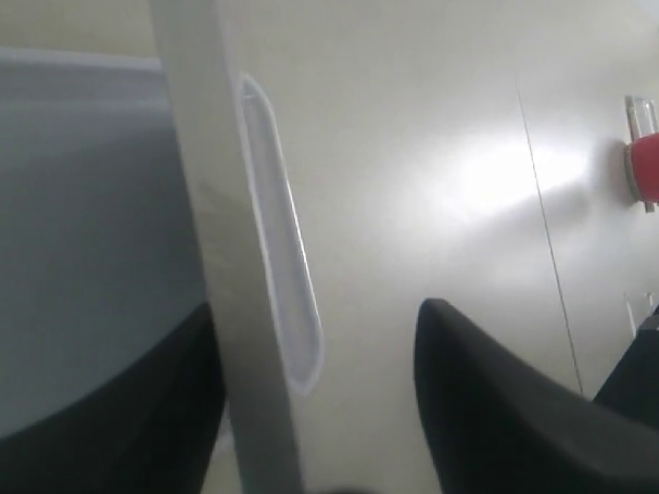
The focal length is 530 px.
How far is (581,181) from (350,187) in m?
0.517

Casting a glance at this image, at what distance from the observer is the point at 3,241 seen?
210 mm

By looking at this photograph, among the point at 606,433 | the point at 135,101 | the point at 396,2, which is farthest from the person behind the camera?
the point at 396,2

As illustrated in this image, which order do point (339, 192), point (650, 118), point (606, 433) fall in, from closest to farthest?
point (606, 433) < point (339, 192) < point (650, 118)

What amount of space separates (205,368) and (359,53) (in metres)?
0.353

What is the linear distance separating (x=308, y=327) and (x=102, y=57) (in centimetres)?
18.0

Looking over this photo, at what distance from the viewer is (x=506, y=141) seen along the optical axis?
591 millimetres

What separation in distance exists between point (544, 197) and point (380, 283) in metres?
0.352

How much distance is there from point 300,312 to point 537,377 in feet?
0.771

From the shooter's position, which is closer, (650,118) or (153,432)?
(153,432)

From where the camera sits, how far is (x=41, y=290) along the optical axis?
21.8 centimetres

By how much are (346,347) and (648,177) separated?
0.845m

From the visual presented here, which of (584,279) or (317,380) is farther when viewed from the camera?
(584,279)

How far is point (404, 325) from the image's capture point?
1.310 feet

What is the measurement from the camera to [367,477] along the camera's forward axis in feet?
1.139

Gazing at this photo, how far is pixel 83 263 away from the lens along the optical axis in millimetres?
231

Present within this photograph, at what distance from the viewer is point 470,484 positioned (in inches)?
3.56

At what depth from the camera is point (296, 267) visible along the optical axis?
0.318 meters

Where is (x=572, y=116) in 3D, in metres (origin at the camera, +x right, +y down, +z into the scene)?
(0.354, -0.190, 0.782)

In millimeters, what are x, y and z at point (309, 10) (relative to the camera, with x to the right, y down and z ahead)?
(-14, -165, 366)

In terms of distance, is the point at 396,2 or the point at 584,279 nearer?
the point at 396,2

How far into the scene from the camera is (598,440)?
0.066 metres

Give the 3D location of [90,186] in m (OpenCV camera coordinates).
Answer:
(-0.107, -0.027, 0.238)
